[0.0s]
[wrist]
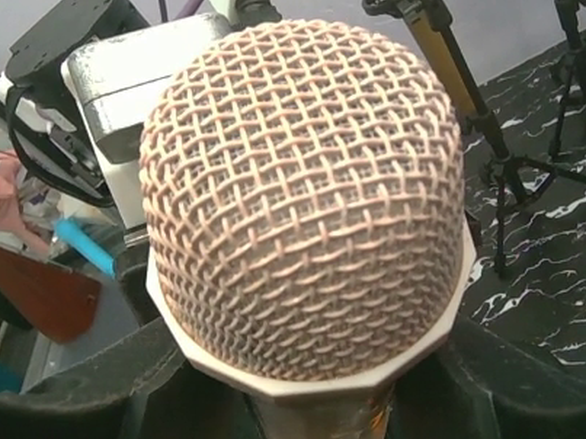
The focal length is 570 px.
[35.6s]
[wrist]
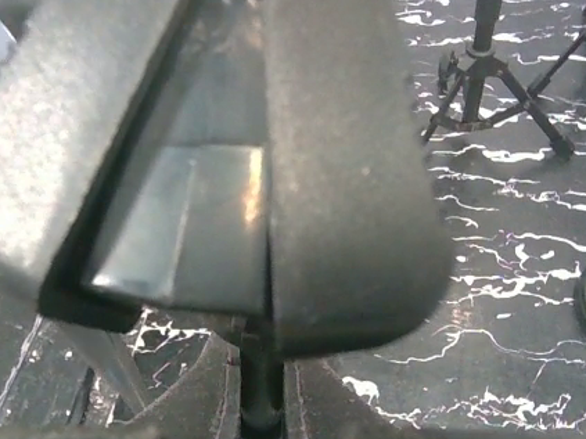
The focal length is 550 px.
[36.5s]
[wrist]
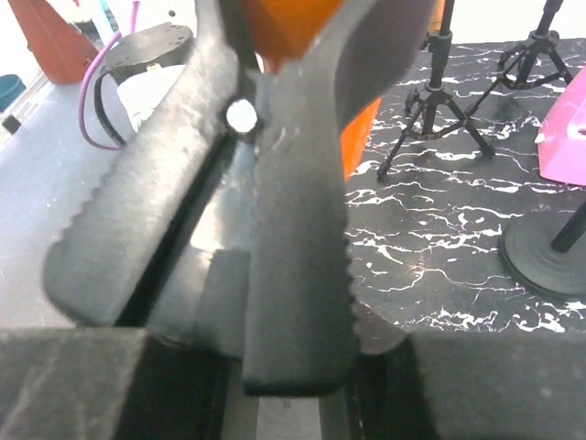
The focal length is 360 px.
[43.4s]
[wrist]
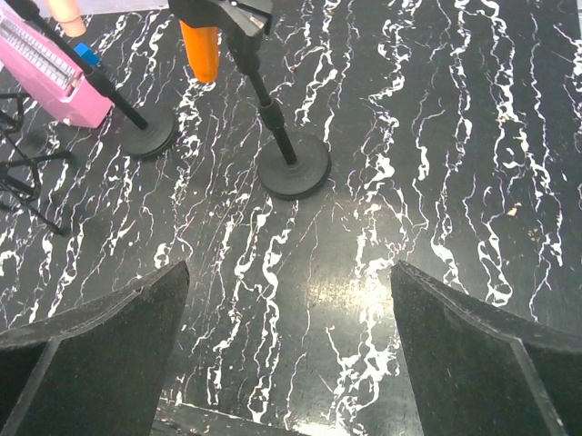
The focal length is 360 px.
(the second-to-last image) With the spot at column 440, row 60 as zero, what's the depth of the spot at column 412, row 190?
Just about 2.8 inches.

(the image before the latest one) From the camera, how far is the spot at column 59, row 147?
Roughly 26.6 inches from the viewpoint.

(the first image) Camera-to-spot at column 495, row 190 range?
Depth: 28.1 inches.

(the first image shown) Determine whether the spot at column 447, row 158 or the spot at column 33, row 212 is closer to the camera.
The spot at column 447, row 158 is closest.

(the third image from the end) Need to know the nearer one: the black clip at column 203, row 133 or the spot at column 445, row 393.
That's the black clip at column 203, row 133.

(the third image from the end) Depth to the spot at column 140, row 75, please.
That's 2.3 inches.

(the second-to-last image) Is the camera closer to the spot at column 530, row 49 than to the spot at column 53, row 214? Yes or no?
yes

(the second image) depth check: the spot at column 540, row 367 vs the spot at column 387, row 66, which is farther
The spot at column 540, row 367, I'd say.

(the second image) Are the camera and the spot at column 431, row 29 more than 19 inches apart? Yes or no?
yes

